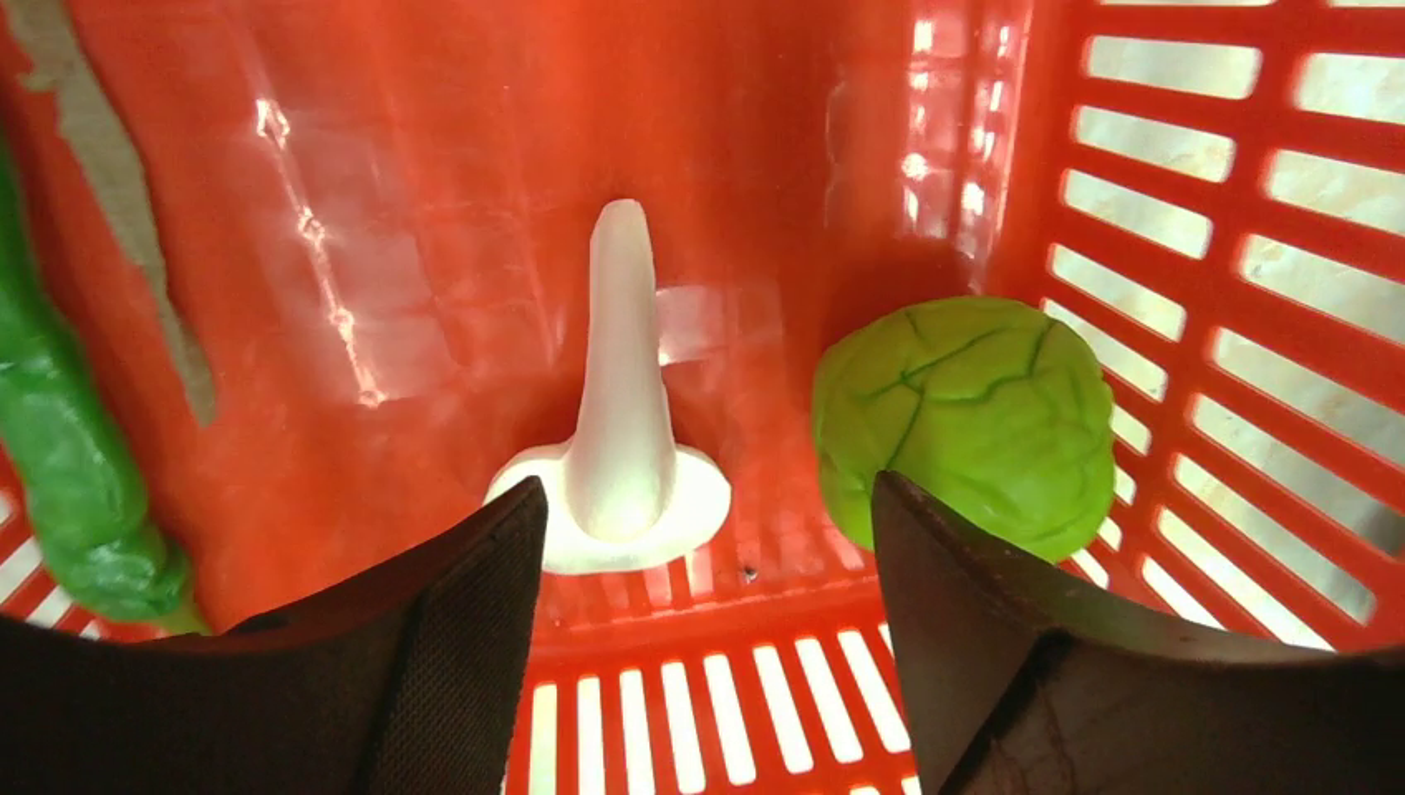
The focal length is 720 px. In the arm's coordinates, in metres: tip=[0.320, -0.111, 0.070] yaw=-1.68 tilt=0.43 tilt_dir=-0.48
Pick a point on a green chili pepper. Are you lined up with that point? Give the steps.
Green chili pepper: pixel (115, 563)
Spot straight below the gripper: (683, 384)
Offset right in the picture ≈ -0.140 m
Offset up in the picture ≈ -0.028 m
Picture right, in the arm's axes = (cos(yaw), sin(yaw)) = (cos(-1.68), sin(-1.68)) = (-0.109, -0.994)
Picture up, in the arm's axes = (-sin(yaw), cos(yaw)) = (0.994, -0.109)
Move = offset right × picture right + offset up × picture up = -0.140 × (-0.109, -0.994) + (-0.028) × (0.994, -0.109) = (-0.013, 0.142) m
New position = tip + move = (0.320, -0.111) + (-0.013, 0.142) = (0.307, 0.031) m
Length of the move = √((-0.013)² + 0.142²) = 0.143 m
Lined up (within 0.02 m)? 0.143 ≥ 0.02, so no
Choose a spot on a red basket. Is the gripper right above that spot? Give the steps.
Red basket: pixel (1124, 164)
Spot straight below the gripper: (683, 384)
Offset right in the picture ≈ 0.091 m
Offset up in the picture ≈ 0.061 m
Picture right, in the arm's axes = (cos(yaw), sin(yaw)) = (cos(-1.68), sin(-1.68)) = (-0.109, -0.994)
Picture up, in the arm's axes = (-sin(yaw), cos(yaw)) = (0.994, -0.109)
Move = offset right × picture right + offset up × picture up = 0.091 × (-0.109, -0.994) + 0.061 × (0.994, -0.109) = (0.051, -0.097) m
New position = tip + move = (0.320, -0.111) + (0.051, -0.097) = (0.371, -0.208) m
Length of the move = √(0.051² + (-0.097)²) = 0.110 m
Lined up (within 0.02 m)? 0.110 ≥ 0.02, so no
